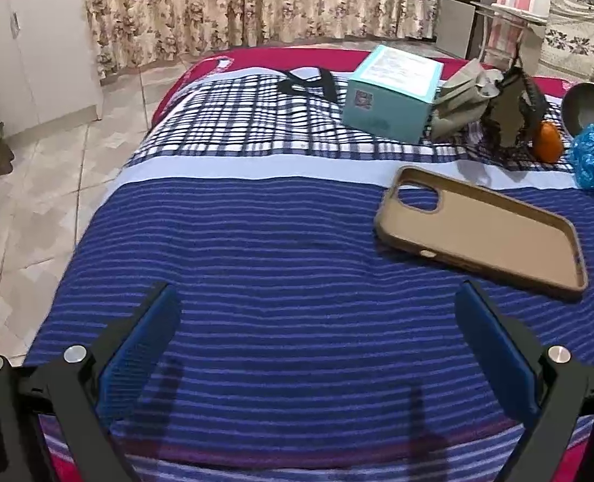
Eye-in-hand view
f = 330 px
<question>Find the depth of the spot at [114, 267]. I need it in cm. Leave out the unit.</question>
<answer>17.1</answer>
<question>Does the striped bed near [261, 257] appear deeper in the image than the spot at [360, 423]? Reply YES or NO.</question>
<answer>YES</answer>
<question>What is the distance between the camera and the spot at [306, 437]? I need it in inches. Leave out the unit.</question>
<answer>4.7</answer>
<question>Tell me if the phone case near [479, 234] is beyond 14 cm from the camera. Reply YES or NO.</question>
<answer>YES</answer>
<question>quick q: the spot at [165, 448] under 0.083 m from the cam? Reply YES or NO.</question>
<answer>NO</answer>
